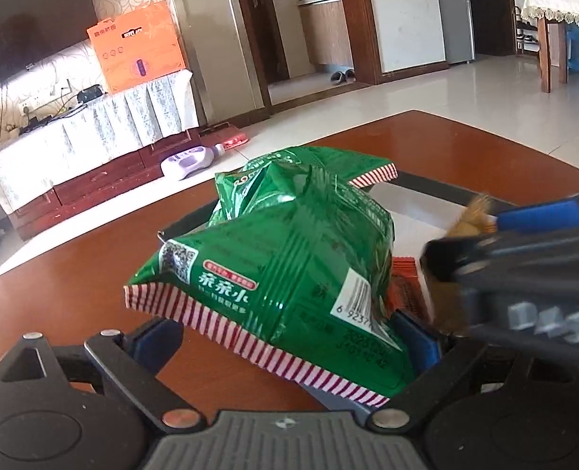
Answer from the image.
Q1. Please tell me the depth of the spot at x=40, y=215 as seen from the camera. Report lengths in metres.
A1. 1.66 m.

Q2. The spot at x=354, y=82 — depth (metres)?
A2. 2.99 m.

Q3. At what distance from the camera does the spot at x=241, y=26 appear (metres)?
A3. 2.06 m.

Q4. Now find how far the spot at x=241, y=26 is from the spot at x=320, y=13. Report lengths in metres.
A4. 1.55 m.

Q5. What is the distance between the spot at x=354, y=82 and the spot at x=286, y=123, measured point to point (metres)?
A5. 1.15 m.

